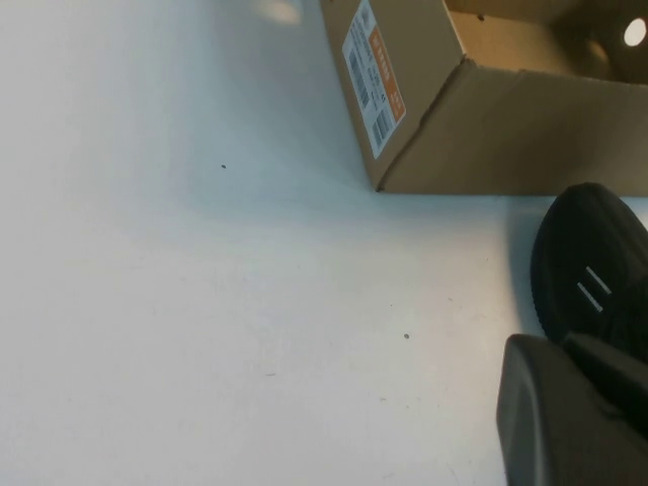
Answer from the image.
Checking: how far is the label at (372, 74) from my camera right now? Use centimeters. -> Its depth is about 41.4 centimeters.
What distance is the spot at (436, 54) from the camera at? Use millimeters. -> The spot at (436, 54) sits about 344 millimeters away.
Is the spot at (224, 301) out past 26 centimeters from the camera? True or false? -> true
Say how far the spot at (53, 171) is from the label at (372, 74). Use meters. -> roughly 0.211 meters
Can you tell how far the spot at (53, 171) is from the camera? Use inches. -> Looks like 14.4 inches.
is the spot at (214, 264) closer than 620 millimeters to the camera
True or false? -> true
